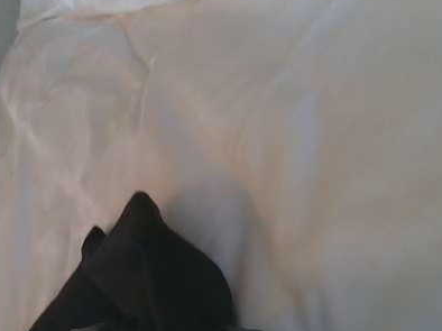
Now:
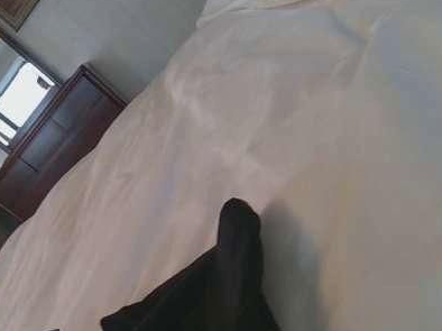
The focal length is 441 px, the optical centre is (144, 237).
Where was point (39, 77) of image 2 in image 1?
out of view
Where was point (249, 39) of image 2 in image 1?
[64, 60]
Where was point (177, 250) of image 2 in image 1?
[45, 281]
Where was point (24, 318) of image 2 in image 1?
out of view
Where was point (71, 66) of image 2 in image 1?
out of view
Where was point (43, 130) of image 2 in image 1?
out of view
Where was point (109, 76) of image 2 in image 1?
out of view
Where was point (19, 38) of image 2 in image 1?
out of view
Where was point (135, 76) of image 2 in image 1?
out of view
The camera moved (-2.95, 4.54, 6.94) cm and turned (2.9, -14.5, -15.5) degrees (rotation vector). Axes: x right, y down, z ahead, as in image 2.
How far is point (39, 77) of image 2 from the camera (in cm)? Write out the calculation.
Same point in image 1: out of view, so can't triangulate
Depth by eye ~ 317.8 cm
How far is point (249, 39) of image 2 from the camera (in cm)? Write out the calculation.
Same point in image 1: (64, 60)
Lens distortion: small
Corrected for the turn = (64, 60) rotated by (-2.9, 14.5, 15.5) degrees = (222, 86)
Shift in y = 86 - 39 = 47 px
Pixels from centre = 86 - 237 = -151 px
Depth = (focal length * move down - pixels from centre * move ahead) / shift = (441 * 4.54 - (-151) * 6.94) / 47 = (2002.14 - (-1047.94)) / 47 = 3050.08 / 47 = 64.9 cm
